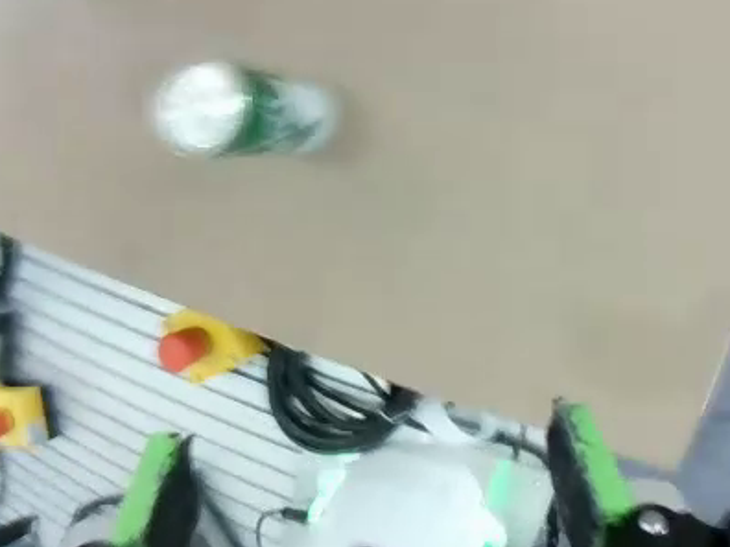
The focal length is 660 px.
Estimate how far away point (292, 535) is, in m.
0.66
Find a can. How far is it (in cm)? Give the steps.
Pixel: (220, 109)
Edges: (244, 67), (244, 153)
Span in pixels = 153 - 67 = 86 px
Actual span ≈ 4.7 cm
Depth = focal length · actual span / span in pixels = 660 · 4.7 / 86 = 36.1 cm
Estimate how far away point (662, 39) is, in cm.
38.2
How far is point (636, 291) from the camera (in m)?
0.41
